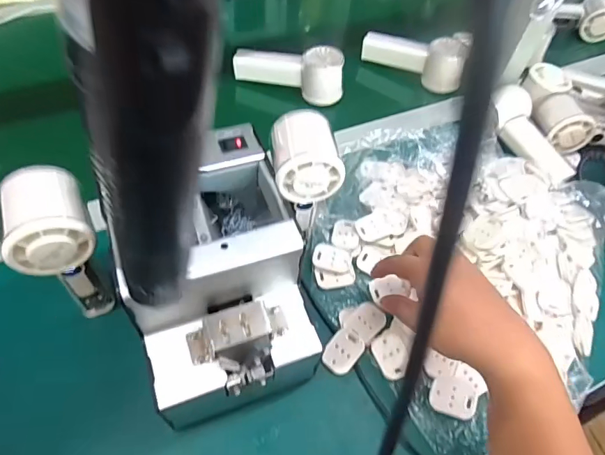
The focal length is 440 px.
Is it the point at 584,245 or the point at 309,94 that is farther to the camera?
the point at 309,94

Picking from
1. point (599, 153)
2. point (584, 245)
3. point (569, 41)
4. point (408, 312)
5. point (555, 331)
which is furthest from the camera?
point (569, 41)

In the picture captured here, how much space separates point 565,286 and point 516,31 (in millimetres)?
299

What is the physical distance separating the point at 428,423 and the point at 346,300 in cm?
13.0

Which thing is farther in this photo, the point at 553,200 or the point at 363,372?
the point at 553,200

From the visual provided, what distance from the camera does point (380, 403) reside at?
384mm

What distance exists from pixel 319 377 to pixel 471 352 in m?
0.140

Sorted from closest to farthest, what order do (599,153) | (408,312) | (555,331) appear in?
1. (408,312)
2. (555,331)
3. (599,153)

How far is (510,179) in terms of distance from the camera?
504 millimetres

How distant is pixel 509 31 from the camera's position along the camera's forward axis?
0.522 meters

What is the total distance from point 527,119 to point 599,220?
15.1 centimetres

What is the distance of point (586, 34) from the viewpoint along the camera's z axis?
725mm

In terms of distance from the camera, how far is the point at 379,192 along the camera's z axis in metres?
0.501

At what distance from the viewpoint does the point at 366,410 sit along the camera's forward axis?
15.14 inches

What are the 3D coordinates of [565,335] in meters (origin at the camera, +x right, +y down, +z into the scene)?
(0.248, 0.102, 0.413)

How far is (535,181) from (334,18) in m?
0.576

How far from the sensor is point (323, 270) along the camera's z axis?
45.1 cm

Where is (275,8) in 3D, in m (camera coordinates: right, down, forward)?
(-0.056, -0.453, 0.907)

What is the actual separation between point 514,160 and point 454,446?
32.4 centimetres

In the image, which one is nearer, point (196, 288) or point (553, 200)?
point (196, 288)

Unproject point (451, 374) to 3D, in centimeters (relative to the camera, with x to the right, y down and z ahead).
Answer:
(13.2, 13.0, 38.9)

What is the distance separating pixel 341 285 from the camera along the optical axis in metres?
0.446

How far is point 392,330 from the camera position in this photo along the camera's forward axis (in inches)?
16.27
